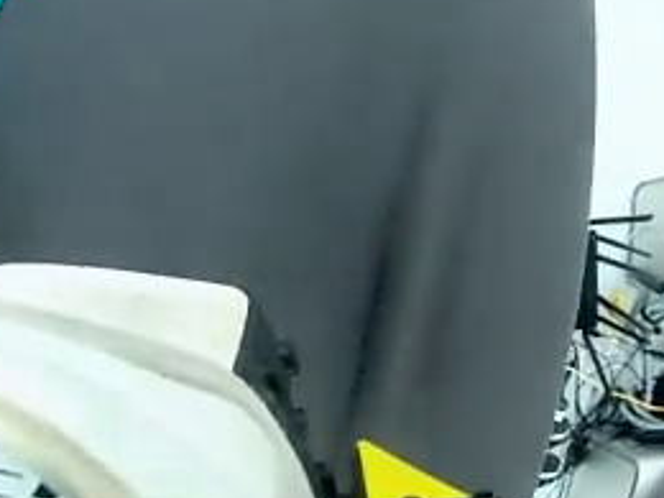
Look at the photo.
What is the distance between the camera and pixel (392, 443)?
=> The depth is 313 mm.
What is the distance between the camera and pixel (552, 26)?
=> The depth is 333 mm.
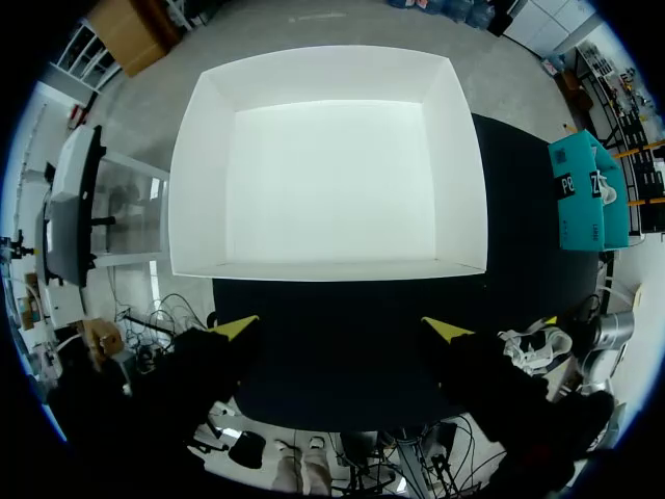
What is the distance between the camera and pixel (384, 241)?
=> The depth is 348 mm.
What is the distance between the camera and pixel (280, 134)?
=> The depth is 345 mm.
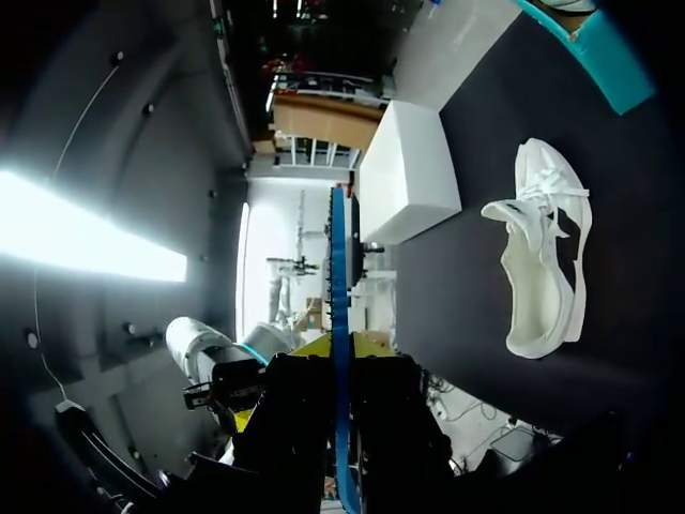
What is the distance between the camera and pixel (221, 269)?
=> The depth is 4386 mm.
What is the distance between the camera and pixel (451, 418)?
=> The depth is 1278 mm.
